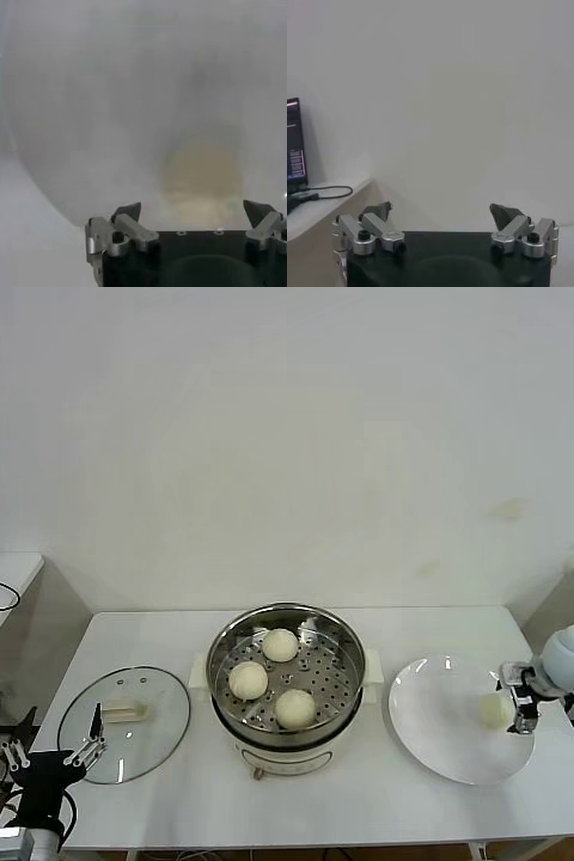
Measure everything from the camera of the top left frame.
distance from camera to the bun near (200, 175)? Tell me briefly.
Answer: Roughly 257 millimetres.
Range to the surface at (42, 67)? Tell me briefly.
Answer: I'd say 228 millimetres.
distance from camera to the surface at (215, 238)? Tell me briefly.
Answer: I'd say 153 millimetres.
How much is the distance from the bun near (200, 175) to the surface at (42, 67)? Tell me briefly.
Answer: Straight line: 173 millimetres.
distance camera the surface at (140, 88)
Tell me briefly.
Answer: It's 242 millimetres away.
